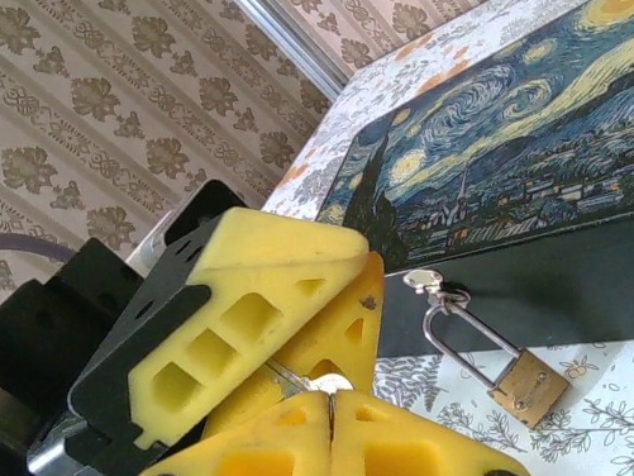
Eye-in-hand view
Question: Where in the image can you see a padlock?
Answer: 529,386

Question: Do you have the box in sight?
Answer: yes

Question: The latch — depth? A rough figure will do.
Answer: approximately 249 millimeters

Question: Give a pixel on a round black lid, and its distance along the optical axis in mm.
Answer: round black lid not found

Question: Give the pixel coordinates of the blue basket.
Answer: no blue basket in this image

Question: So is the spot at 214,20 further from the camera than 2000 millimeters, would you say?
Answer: no

